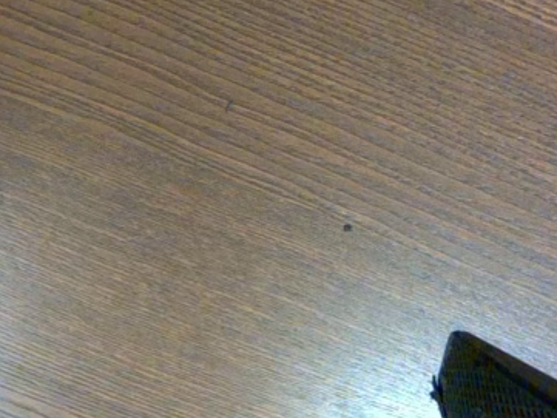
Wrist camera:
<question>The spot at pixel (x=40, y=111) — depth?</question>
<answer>20.8 cm from the camera.</answer>
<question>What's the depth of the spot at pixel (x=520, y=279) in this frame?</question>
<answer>Maybe 24.5 cm.</answer>
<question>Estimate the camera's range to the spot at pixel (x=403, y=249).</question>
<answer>23.7 cm.</answer>
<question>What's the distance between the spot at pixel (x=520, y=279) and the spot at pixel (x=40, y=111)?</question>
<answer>About 22.8 cm.</answer>
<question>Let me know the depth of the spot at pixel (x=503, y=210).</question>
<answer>It's 23.6 cm away.</answer>
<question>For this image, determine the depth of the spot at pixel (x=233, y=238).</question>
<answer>It's 22.9 cm away.</answer>
